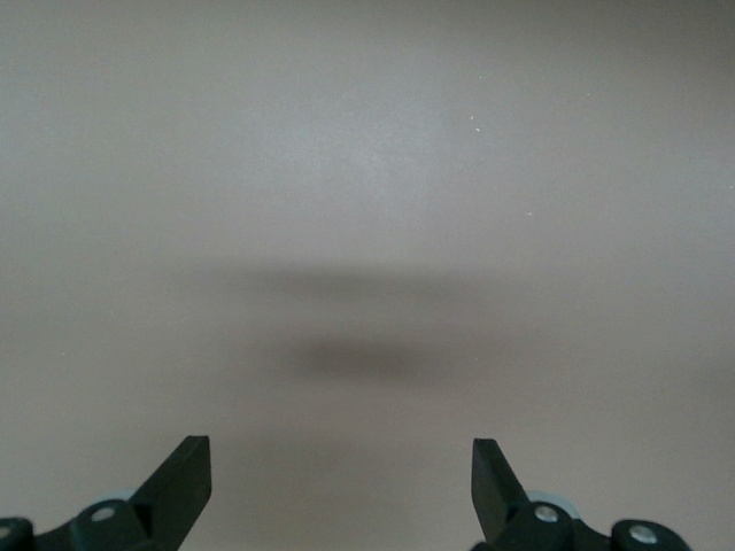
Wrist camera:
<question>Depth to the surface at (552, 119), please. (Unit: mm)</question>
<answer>About 433 mm</answer>
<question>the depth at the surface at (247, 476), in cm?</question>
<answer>About 49.0 cm</answer>
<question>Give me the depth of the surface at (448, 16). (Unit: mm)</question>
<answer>About 421 mm</answer>
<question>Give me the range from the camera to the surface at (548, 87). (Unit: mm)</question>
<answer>About 429 mm</answer>
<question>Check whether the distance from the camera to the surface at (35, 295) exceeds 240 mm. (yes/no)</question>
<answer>Yes</answer>
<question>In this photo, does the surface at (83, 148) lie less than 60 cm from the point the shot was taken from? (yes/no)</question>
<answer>Yes</answer>
